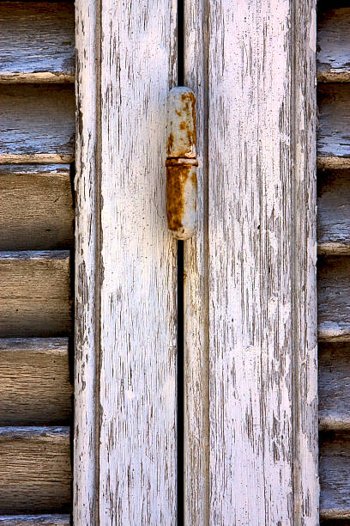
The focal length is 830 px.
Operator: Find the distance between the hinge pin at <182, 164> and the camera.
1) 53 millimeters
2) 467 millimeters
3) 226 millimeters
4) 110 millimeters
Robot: 2
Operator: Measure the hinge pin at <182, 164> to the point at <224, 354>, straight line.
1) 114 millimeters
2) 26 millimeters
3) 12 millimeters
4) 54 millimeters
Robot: 1
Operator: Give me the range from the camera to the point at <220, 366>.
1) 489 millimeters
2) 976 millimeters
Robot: 1
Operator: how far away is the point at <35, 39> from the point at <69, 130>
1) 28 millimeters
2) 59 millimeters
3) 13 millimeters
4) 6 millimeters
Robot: 2
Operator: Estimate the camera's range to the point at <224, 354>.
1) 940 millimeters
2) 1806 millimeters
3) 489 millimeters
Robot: 3
